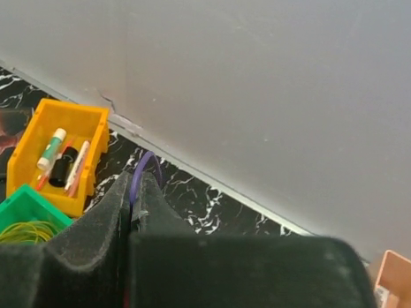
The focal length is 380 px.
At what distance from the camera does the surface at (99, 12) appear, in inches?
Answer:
21.9
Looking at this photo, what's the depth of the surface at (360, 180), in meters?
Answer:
0.535
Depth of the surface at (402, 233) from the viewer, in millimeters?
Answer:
563
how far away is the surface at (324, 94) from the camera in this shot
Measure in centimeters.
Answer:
47.4
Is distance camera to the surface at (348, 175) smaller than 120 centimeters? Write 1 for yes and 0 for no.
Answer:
1
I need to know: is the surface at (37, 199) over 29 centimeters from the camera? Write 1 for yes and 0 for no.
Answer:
1
